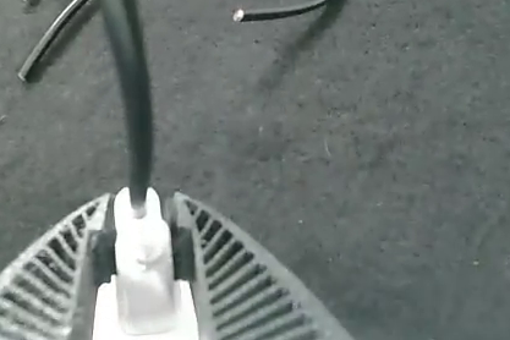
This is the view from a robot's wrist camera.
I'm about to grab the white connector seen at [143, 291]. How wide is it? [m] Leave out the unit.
0.012
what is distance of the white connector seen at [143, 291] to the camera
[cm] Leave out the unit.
12.2
